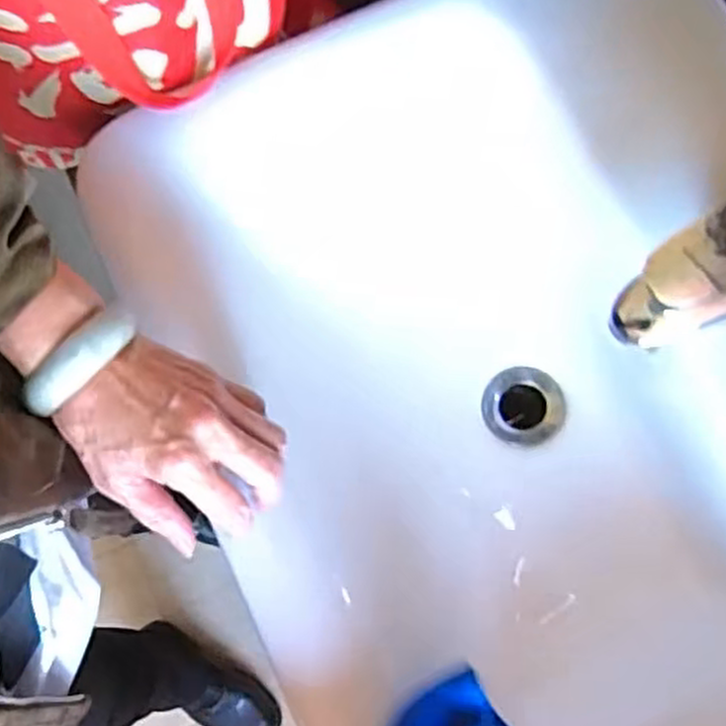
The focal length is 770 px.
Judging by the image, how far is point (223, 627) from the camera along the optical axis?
111.4 centimetres

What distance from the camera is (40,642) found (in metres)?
0.332

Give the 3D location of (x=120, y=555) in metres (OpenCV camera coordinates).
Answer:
(-0.355, 0.282, 1.097)

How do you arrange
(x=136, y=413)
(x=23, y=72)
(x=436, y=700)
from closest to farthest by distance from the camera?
(x=136, y=413) < (x=436, y=700) < (x=23, y=72)

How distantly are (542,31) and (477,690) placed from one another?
0.403 m

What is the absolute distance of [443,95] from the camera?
52.6 cm

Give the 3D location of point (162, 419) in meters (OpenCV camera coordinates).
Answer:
(-0.096, 0.028, 0.365)

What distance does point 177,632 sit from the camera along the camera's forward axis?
1.133 metres

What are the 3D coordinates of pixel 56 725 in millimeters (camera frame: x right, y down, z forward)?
(-138, 163, 330)

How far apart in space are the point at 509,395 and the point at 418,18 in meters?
0.267

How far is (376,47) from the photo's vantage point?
517 millimetres

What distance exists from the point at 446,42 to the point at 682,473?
1.056 feet

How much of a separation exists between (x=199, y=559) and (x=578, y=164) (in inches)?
33.10

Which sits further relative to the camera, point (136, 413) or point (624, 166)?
point (624, 166)

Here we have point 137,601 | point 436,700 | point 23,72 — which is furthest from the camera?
point 137,601

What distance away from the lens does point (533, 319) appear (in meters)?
0.582

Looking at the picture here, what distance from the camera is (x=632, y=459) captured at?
0.541 m

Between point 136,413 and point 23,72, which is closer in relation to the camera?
point 136,413

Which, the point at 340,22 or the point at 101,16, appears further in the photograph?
the point at 340,22

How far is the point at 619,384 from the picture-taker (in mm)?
558

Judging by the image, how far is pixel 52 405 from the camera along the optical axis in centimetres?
36.3

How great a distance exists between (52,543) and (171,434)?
0.075 metres

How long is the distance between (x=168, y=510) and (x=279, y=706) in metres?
0.787
